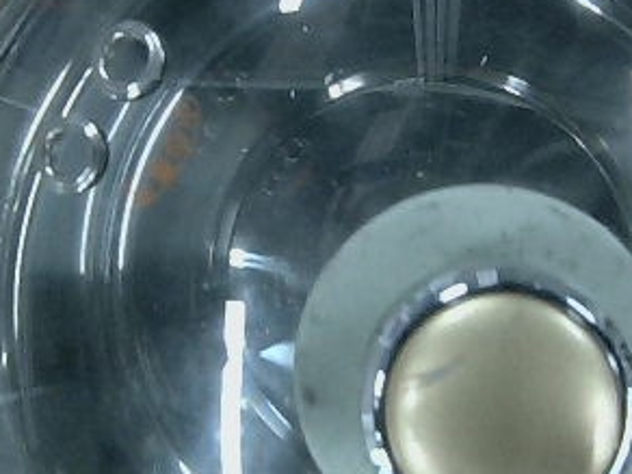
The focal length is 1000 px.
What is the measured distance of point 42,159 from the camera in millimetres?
226

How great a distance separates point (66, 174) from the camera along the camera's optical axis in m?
0.229

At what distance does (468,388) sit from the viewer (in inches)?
6.21

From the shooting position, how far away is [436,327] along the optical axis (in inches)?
6.26

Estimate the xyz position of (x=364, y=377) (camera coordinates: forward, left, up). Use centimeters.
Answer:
(16.4, -0.8, -2.3)

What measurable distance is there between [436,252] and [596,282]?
0.097 feet

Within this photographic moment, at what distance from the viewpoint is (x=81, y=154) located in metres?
0.230

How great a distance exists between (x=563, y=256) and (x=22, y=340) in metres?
0.123

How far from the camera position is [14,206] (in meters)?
0.225

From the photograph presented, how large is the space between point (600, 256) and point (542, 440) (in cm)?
4.0

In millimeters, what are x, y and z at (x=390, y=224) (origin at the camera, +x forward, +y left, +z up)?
(182, -14, 2)

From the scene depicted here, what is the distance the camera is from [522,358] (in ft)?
0.518

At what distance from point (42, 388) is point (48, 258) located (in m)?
0.030

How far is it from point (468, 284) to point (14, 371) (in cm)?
11.8

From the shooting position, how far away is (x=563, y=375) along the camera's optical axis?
0.157 meters

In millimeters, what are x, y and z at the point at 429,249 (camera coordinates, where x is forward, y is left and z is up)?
(179, -20, -2)

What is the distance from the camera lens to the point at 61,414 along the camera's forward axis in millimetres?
234
